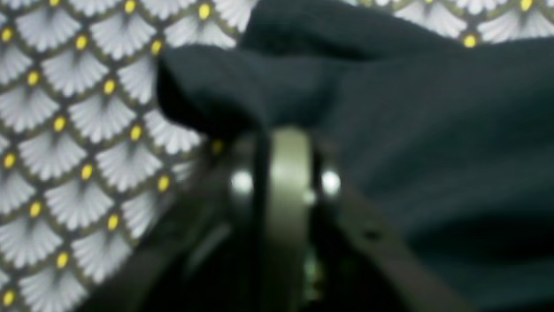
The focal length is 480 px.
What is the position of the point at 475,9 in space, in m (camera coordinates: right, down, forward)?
(0.083, -0.061, 0.206)

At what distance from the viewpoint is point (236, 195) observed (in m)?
0.097

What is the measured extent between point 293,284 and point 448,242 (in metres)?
0.086

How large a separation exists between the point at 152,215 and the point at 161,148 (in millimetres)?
30

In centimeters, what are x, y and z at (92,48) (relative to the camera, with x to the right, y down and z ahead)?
(-8.6, -5.0, 22.7)

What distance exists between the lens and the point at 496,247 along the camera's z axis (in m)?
0.166

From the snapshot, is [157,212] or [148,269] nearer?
[148,269]

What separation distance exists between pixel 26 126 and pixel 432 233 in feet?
0.600

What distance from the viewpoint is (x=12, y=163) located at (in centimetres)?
21.8

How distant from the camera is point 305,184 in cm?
10.1

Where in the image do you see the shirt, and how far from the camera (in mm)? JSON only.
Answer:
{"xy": [244, 81], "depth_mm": 182}

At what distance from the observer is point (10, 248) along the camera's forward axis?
20.9cm

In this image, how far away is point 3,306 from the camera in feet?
0.670

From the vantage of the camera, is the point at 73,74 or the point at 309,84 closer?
the point at 309,84

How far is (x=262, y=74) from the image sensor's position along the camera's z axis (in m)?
0.187

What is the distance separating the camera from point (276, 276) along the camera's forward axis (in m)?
0.101

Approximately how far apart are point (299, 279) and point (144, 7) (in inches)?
6.74

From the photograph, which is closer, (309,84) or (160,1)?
(309,84)
